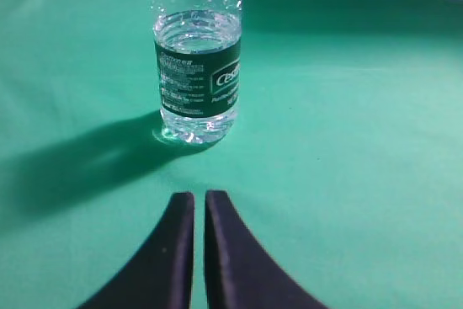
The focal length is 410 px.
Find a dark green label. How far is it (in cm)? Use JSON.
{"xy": [198, 83], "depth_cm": 27.9}
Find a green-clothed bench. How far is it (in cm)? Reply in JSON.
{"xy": [345, 179], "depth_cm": 29.3}
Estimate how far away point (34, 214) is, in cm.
27.7
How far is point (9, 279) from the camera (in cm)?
24.3
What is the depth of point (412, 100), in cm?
35.8
